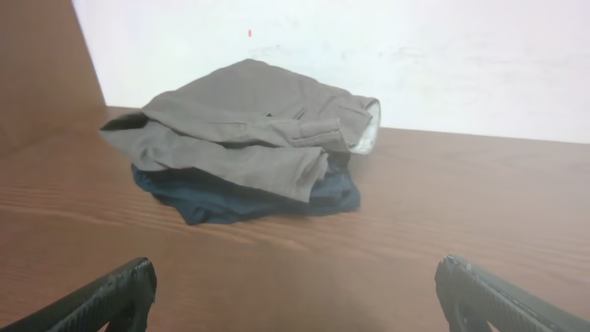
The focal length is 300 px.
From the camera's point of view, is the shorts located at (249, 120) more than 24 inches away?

Nope.

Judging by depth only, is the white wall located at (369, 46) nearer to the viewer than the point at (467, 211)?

Nope.

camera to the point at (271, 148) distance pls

Roughly 11.4 inches from the viewpoint.

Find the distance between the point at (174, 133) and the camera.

Depth: 12.1 inches.

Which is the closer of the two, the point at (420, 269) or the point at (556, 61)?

The point at (420, 269) is in front.

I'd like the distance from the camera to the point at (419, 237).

I'd estimate 13.5 inches.

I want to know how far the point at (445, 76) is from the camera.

Depth: 21.3 inches.

